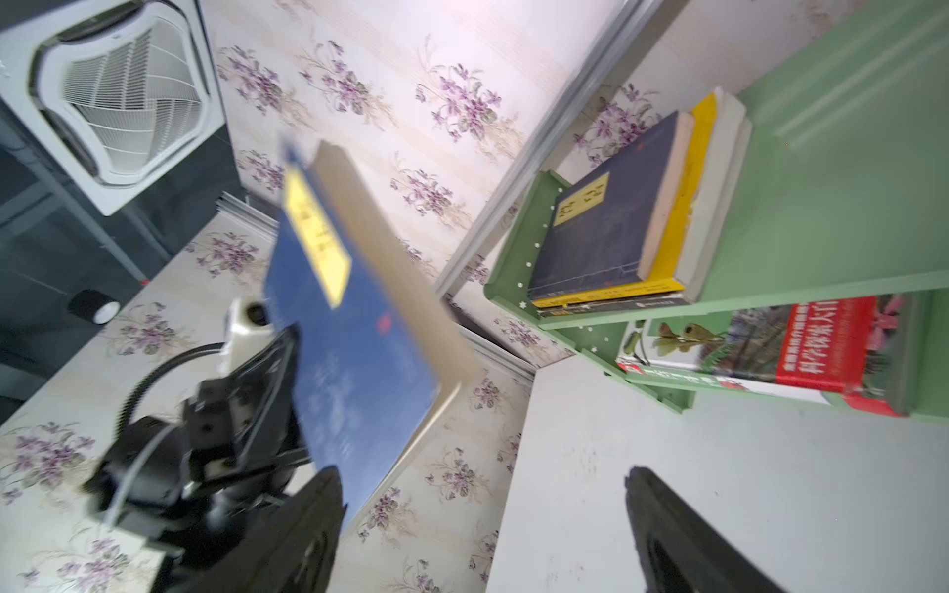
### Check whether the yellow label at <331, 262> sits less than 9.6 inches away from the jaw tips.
Yes.

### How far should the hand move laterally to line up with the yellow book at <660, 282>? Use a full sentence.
The side offset from the fingertips to the yellow book at <660, 282> works out to 4.8 inches right.

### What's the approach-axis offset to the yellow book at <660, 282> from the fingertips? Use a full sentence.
In the pointing direction, the distance still to close between the jaws and the yellow book at <660, 282> is 5.6 inches.

